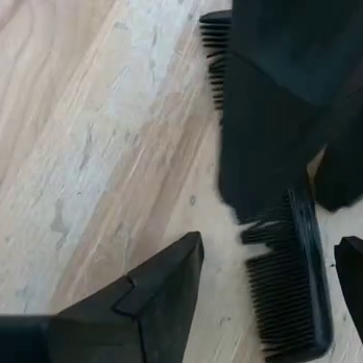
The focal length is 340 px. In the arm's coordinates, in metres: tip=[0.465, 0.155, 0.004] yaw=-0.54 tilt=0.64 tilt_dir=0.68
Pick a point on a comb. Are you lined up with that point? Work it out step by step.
Comb: pixel (289, 277)
Spot straight below the gripper: (262, 247)
Offset right in the image ≈ 0.009 m
Offset up in the image ≈ -0.010 m
Image right, in the arm's axes = (cos(yaw), sin(yaw)) = (cos(-0.54), sin(-0.54)) = (0.858, -0.514)
Image up, in the arm's axes = (-sin(yaw), cos(yaw)) = (0.514, 0.858)
Move = offset right × image right + offset up × image up = 0.009 × (0.858, -0.514) + (-0.010) × (0.514, 0.858) = (0.003, -0.013) m
Goal = tip + move = (0.465, 0.155) + (0.003, -0.013) = (0.468, 0.142) m
Length of the move = √(0.003² + (-0.013)²) = 0.013 m
Lined up (within 0.02 m)? 0.013 < 0.02, so yes
